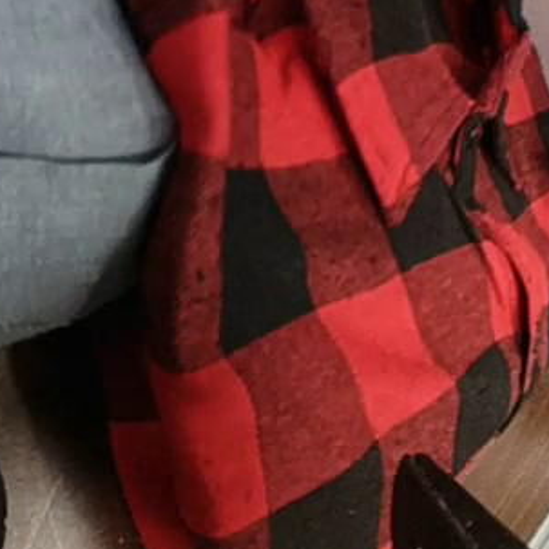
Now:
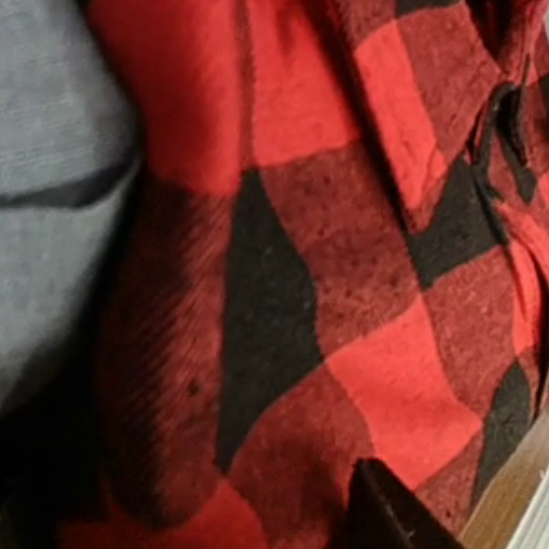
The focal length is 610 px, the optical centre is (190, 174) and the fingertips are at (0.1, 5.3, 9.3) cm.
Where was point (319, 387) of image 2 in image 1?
[307, 326]
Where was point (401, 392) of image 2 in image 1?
[381, 346]
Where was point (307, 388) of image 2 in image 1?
[298, 325]
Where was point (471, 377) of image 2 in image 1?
[448, 348]
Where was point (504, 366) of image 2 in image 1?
[483, 346]
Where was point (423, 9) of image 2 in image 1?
[397, 56]
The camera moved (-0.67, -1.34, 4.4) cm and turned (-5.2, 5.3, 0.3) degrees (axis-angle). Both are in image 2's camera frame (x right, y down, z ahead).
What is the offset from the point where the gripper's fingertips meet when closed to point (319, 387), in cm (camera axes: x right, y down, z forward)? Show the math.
Same point in image 1: (307, 326)
Lens distortion: noticeable, but triangulation still works here
With the camera's turn undone = (307, 326) rotated by (5.2, -5.3, -0.3) degrees = (248, 266)
Disparity in y = 266 − 387 = -121 px
Pixels from centre = 266 − 174 = 92 px
Depth = (focal length × move down − pixels from centre × move ahead) / disparity = (610 × (-1.34) − 92 × 4.4) / (-121) = (-817.4 − 404.8) / (-121) = -1222.2 / (-121) = 10.1 cm
Right of the camera ≈ 2.2 cm
Down from the camera ≈ 3.7 cm
From the fingertips = (right, down, depth) − fingertips = (2.2, 3.7, 10.1) − (0.1, 5.3, 9.3) = (2.1, -1.6, 0.8) cm
Is that point where the fingertips would close? maybe
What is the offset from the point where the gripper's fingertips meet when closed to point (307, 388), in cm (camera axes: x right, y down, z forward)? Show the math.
Same point in image 1: (298, 325)
Lens distortion: noticeable, but triangulation still works here
With the camera's turn undone = (298, 325) rotated by (5.2, -5.3, -0.3) degrees = (240, 266)
Disparity in y = 266 − 388 = -122 px
Pixels from centre = 266 − 174 = 92 px
Depth = (focal length × move down − pixels from centre × move ahead) / disparity = (610 × (-1.34) − 92 × 4.4) / (-122) = (-817.4 − 404.8) / (-122) = -1222.2 / (-122) = 10.0 cm
Right of the camera ≈ 2.0 cm
Down from the camera ≈ 3.7 cm
From the fingertips = (right, down, depth) − fingertips = (2.0, 3.7, 10.0) − (0.1, 5.3, 9.3) = (1.9, -1.6, 0.7) cm
Is that point where the fingertips would close? maybe
